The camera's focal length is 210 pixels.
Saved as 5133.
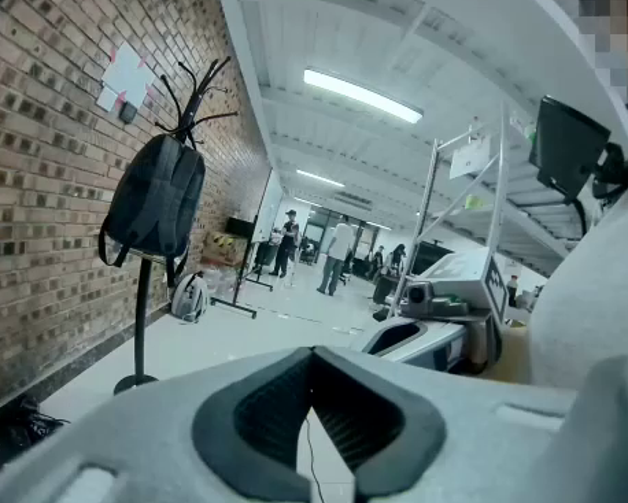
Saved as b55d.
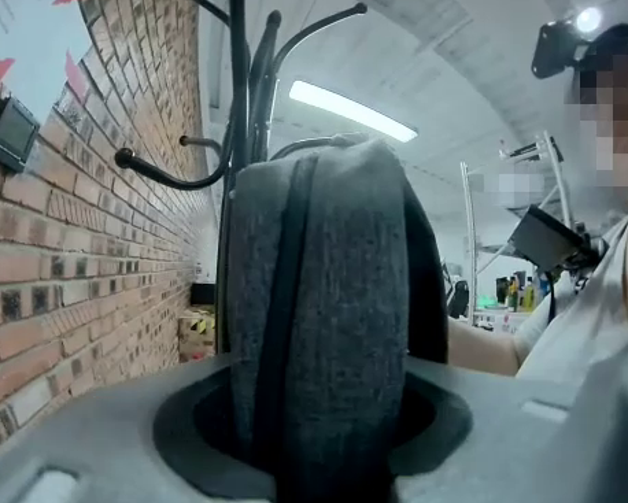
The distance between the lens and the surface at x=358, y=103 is 4 feet.
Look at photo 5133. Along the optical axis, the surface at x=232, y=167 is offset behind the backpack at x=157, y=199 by 6 feet.
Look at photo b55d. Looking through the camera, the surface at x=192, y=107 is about 4 feet away.
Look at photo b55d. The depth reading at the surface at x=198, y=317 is 5 feet.
